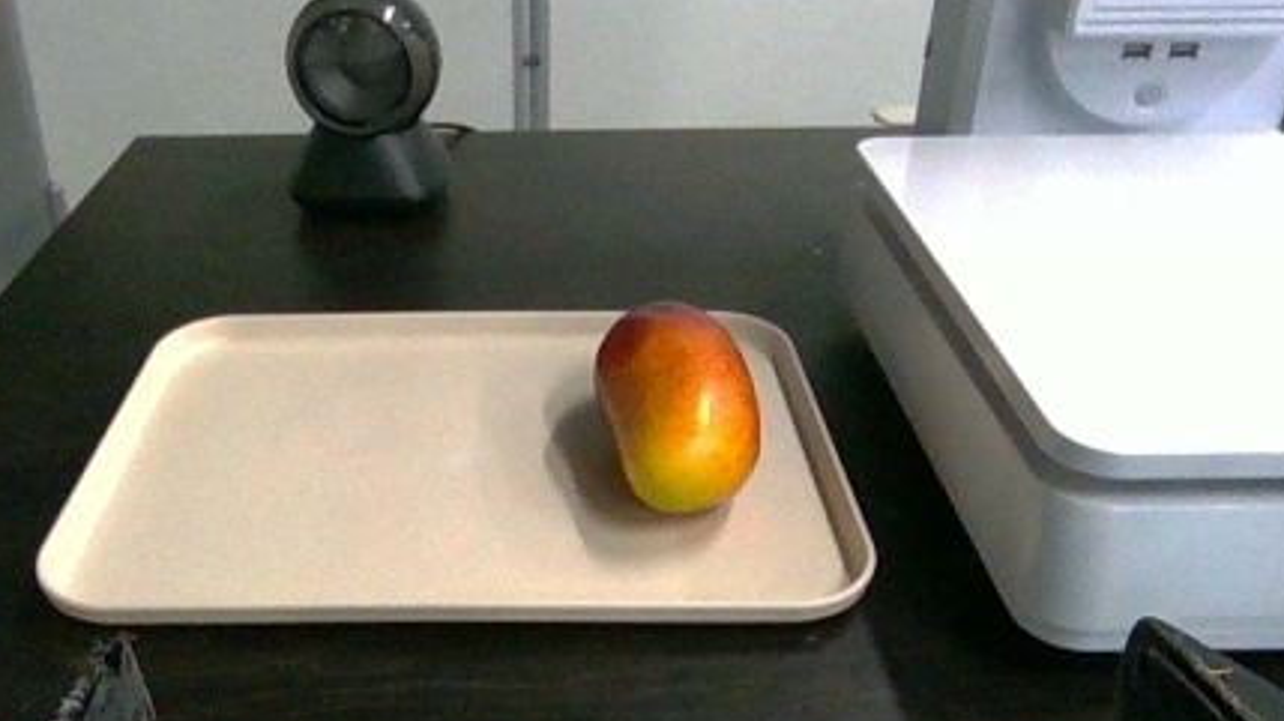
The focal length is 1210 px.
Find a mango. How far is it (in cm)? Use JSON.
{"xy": [674, 375], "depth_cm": 45.3}
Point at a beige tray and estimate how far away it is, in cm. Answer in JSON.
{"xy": [360, 465], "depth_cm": 50.0}
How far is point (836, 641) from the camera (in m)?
0.409
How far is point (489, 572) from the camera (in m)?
0.441
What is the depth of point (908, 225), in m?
0.493
